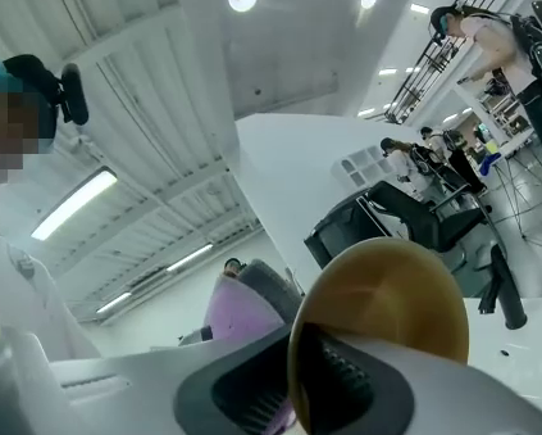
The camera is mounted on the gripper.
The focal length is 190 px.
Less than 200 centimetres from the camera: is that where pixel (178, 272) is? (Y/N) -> N
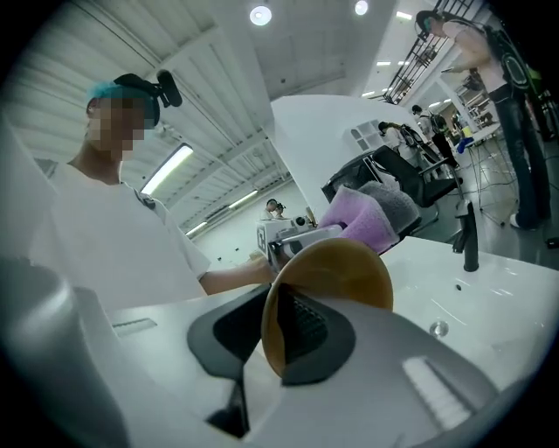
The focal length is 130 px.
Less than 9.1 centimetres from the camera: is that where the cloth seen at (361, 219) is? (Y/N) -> N
